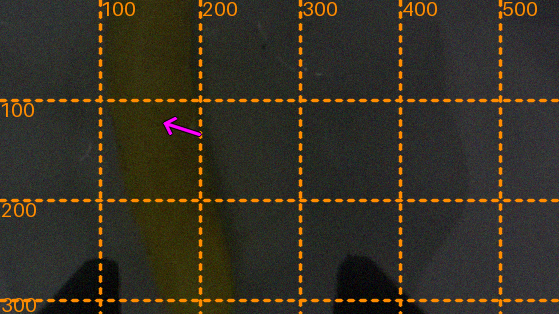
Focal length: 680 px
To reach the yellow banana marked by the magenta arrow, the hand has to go left.
